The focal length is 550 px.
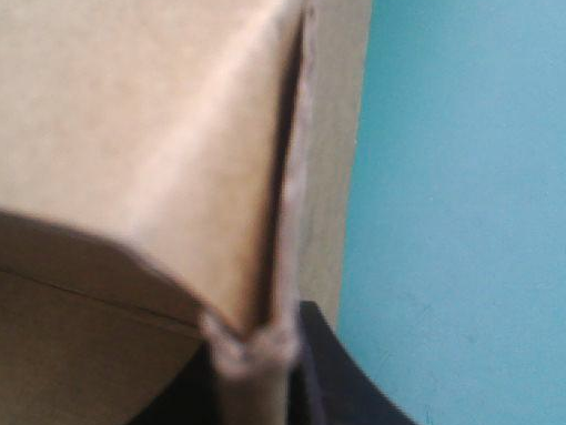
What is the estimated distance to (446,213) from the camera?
0.901ft

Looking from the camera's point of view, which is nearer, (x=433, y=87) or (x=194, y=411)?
(x=194, y=411)

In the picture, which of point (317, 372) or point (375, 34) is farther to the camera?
point (375, 34)

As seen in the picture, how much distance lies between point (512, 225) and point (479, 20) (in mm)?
134

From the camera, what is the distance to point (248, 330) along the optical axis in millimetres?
103

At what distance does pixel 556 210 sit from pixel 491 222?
0.030 m

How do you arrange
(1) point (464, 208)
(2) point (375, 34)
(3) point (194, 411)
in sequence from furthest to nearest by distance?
(2) point (375, 34)
(1) point (464, 208)
(3) point (194, 411)

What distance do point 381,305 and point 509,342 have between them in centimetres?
5.5

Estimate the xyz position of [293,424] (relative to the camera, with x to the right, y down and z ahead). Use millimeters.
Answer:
(2, 37, 98)

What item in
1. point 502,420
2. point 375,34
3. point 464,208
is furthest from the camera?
point 375,34

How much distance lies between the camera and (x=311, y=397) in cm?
8.1

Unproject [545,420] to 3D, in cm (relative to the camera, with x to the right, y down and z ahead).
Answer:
(10.4, 8.2, 22.7)

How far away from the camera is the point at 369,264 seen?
268 mm

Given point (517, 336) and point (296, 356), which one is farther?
point (517, 336)

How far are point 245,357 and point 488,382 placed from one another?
175 millimetres

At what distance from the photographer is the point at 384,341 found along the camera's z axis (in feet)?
0.820

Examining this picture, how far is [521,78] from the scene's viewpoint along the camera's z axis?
304mm

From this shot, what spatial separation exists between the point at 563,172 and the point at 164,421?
0.844ft

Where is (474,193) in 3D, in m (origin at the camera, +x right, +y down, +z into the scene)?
(0.095, -0.010, 0.277)

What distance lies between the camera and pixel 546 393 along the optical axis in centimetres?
23.1

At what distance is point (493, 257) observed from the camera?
10.27 inches

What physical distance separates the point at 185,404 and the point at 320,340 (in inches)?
1.16

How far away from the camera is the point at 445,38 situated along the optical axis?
32.6 centimetres
